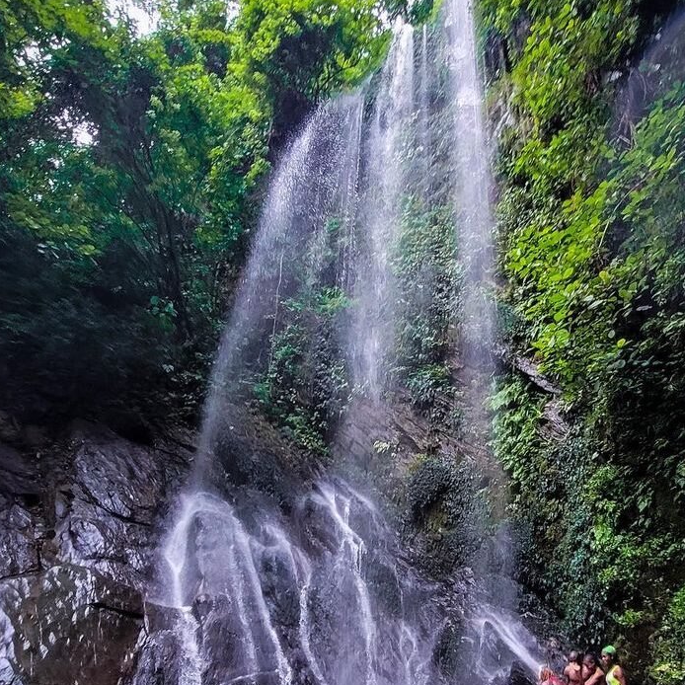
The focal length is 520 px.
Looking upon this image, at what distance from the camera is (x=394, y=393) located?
36.5 feet

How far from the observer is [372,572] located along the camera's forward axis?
371 inches

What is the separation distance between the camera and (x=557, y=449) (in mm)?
7439

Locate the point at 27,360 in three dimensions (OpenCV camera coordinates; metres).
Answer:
(-5.55, 0.28, 10.32)

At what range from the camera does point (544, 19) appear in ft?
24.3

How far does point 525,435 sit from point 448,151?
23.9 ft

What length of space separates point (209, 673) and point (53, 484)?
3965 mm

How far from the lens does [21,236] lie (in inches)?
393

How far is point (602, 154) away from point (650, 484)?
429cm

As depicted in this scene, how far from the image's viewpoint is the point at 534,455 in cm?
784

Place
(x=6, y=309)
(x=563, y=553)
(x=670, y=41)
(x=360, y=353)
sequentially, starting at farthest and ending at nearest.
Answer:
1. (x=360, y=353)
2. (x=6, y=309)
3. (x=563, y=553)
4. (x=670, y=41)

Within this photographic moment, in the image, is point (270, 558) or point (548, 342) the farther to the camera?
point (270, 558)

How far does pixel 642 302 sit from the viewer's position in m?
5.98

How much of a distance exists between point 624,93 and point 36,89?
31.9ft

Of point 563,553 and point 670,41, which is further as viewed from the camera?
point 563,553

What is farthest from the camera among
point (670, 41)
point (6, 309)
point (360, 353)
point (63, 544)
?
point (360, 353)

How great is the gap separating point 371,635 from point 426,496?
2.32 meters

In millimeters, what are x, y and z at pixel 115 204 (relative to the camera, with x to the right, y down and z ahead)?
(-4660, -2950, 11584)

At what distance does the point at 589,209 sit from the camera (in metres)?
6.49

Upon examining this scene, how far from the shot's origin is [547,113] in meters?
7.66

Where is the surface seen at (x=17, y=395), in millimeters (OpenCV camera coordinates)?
(-5599, 875, 10156)

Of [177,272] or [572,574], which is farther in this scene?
[177,272]

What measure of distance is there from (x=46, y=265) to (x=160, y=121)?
359 cm
